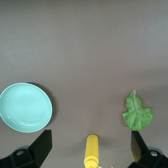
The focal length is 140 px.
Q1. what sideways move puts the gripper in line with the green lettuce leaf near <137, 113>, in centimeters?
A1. Best guess: 16.0 centimeters right.

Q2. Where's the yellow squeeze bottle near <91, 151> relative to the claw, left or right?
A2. Left for the yellow squeeze bottle near <91, 151>.

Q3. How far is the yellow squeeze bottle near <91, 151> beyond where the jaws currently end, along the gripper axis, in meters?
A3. That'd be 0.280 meters.

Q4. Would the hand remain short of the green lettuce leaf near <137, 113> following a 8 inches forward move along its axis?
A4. Yes

